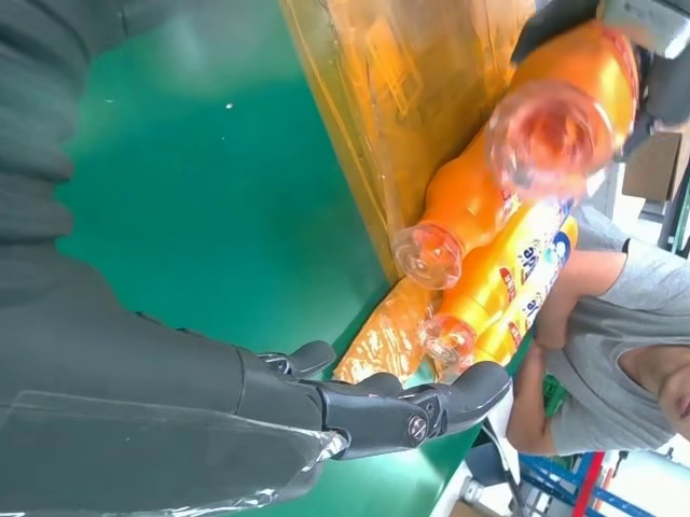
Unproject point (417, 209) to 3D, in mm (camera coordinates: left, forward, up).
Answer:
(-68, 426, 45)

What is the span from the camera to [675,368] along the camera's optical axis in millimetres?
644

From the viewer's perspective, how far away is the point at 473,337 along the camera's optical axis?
17.63 inches

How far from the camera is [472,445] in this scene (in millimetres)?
762

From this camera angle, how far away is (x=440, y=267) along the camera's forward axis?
0.372 metres

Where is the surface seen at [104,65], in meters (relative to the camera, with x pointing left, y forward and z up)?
(0.108, 0.220, 0.088)

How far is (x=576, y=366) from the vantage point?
81.4 centimetres

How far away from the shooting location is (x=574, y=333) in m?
0.796

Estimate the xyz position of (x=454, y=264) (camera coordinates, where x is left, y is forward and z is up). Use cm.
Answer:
(-8.9, 37.0, -0.5)

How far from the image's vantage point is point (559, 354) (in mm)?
841

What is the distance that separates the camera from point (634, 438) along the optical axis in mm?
773

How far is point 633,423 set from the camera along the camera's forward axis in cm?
75.9

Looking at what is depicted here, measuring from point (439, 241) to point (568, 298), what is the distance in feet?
1.619
